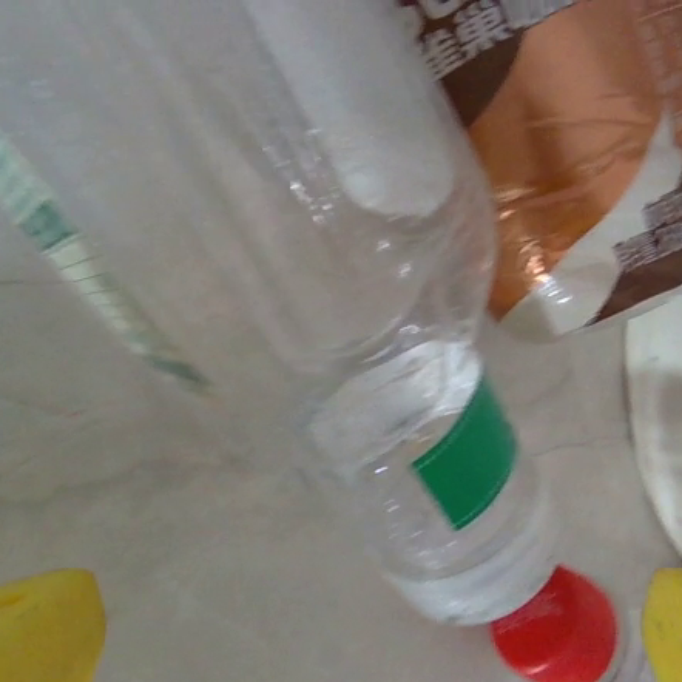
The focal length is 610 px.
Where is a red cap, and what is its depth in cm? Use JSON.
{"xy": [556, 641], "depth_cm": 14.6}
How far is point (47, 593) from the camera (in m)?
0.080
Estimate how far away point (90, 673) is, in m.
0.091
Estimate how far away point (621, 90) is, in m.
0.100
